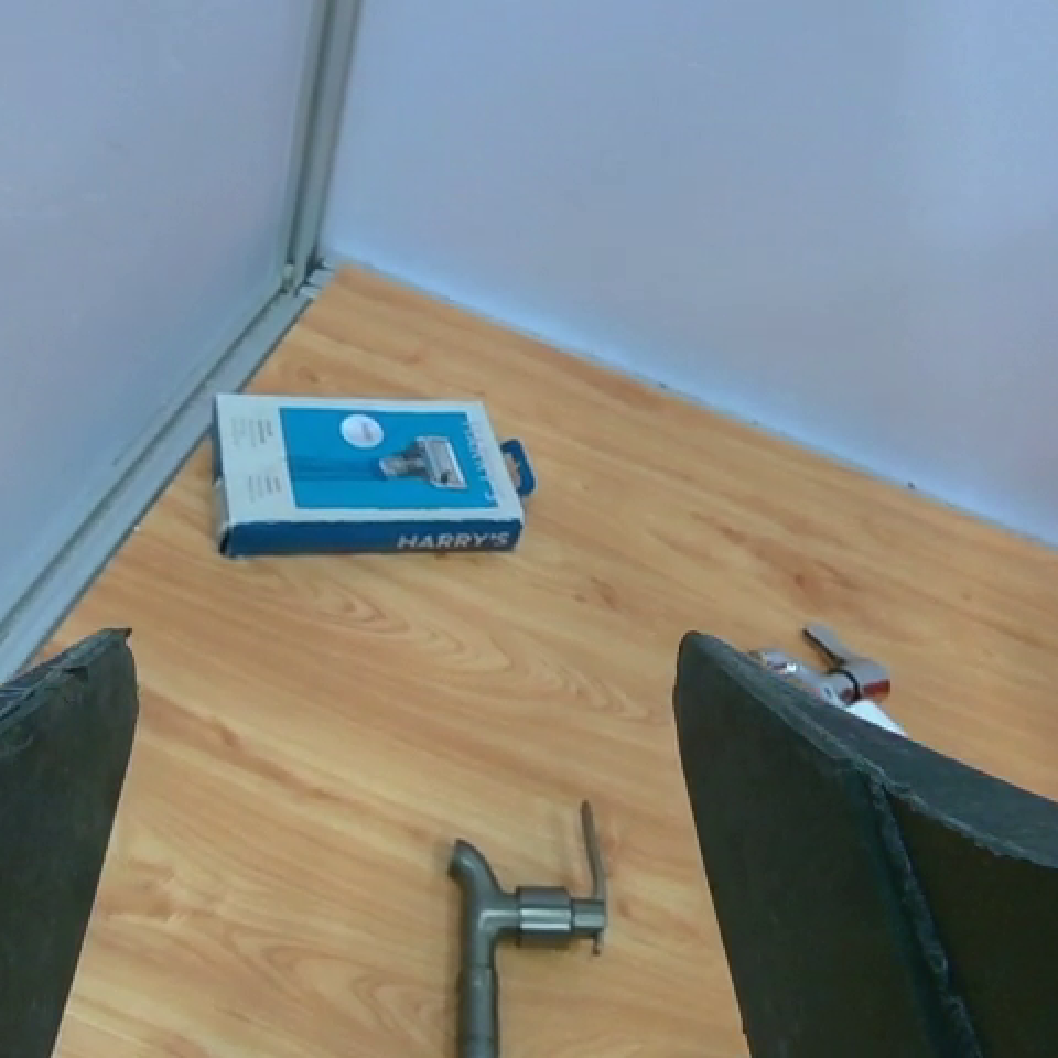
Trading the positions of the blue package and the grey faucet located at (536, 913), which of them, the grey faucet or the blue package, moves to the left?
The grey faucet.
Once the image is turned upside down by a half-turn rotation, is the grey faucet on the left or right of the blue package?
Left.
